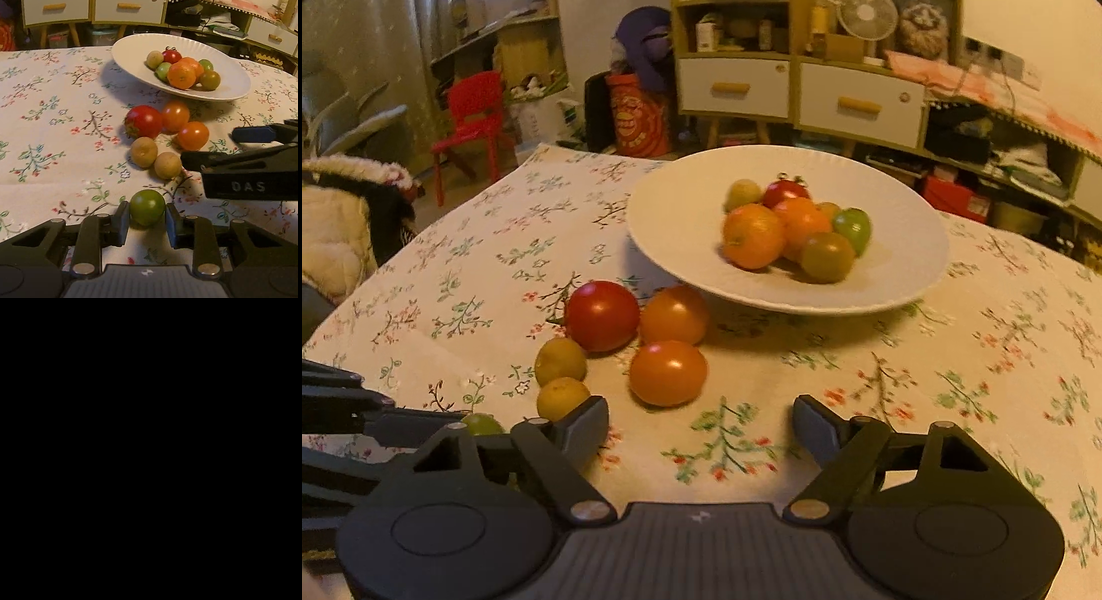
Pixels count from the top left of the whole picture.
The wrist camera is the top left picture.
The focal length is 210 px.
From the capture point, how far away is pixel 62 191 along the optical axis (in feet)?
0.56

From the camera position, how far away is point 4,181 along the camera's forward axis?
163 mm

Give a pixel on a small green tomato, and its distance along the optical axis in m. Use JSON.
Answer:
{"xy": [147, 207], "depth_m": 0.141}

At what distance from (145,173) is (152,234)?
59 mm

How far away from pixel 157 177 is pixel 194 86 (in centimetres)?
16.6

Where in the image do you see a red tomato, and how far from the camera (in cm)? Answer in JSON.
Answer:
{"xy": [143, 121], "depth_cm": 20.2}

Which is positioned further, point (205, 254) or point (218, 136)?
point (218, 136)

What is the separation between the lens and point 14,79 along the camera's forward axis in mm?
274

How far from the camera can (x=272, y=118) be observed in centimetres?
29.0

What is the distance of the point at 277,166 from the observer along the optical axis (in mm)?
103

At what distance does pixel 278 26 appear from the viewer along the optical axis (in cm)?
102.0

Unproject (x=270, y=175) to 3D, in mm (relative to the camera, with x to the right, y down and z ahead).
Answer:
(67, 14, 102)

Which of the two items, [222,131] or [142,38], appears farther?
[142,38]

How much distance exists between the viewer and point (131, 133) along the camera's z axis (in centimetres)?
20.6

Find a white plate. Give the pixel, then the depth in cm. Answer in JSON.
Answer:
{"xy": [224, 91], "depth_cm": 26.6}

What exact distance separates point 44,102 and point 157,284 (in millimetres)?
251

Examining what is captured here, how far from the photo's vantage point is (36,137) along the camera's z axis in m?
0.20

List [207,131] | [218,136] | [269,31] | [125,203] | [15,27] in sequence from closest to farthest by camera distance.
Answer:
[125,203]
[207,131]
[218,136]
[15,27]
[269,31]

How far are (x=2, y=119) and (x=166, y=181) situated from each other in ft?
0.68

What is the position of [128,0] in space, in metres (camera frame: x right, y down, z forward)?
(-0.100, -0.757, 0.885)
